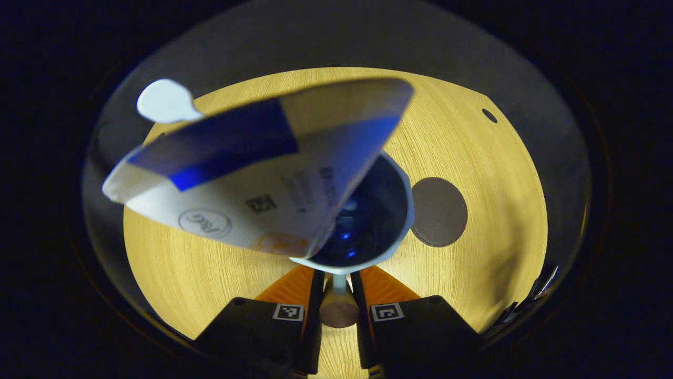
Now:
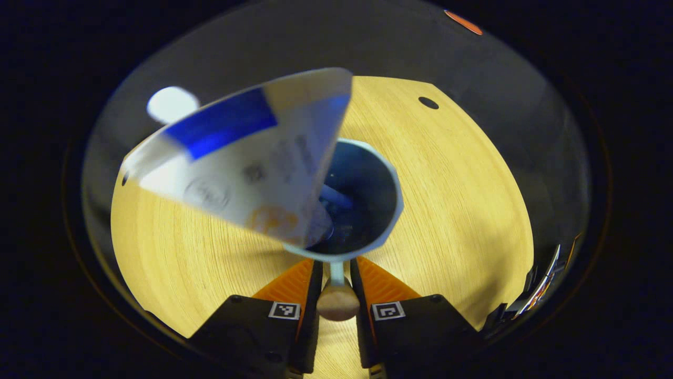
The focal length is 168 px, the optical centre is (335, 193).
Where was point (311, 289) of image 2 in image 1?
on the gripper
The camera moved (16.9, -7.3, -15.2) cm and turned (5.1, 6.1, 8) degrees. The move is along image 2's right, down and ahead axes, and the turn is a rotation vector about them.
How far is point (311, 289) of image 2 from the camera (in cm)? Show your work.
Match in image 1: it moves with the camera, so can't triangulate
Estimated depth ≈ 8.5 cm
